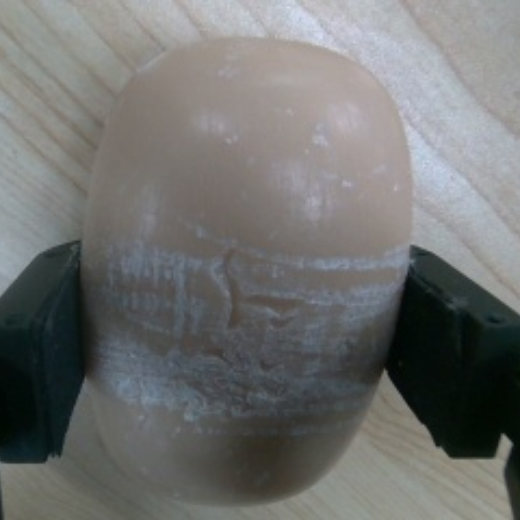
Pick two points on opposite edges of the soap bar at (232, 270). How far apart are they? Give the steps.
Physical size: about 5.1 cm
Opposite edges: (83, 254), (399, 289)
Size in the image = sqrt((399 - 83)^2 + (289 - 254)^2) = 318 px
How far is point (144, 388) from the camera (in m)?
0.07
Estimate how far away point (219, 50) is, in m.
0.07
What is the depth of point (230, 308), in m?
0.07
